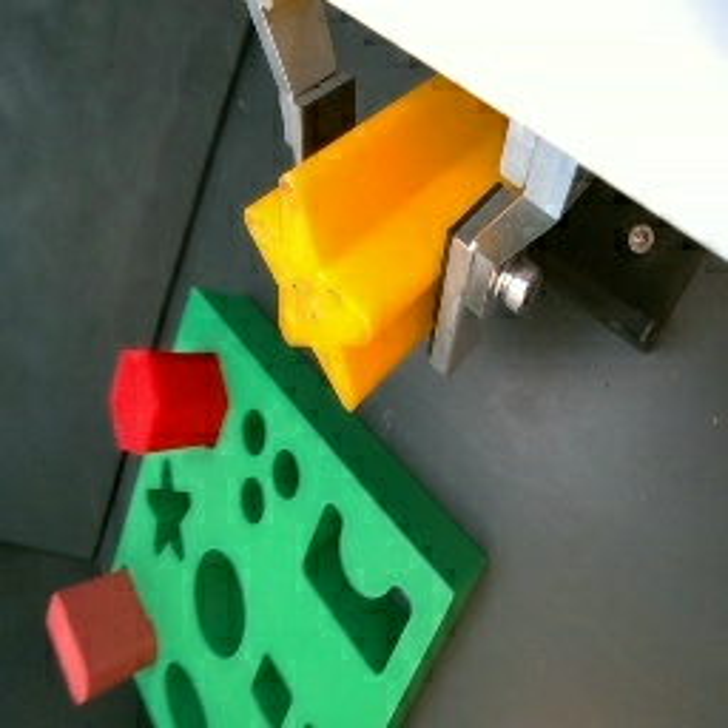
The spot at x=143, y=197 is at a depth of 374mm.
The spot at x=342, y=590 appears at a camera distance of 257mm.
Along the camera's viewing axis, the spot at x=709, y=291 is 191mm out.
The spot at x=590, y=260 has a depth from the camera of 211mm.
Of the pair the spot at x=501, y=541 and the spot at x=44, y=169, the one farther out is the spot at x=44, y=169.
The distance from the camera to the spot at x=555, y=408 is 225mm.
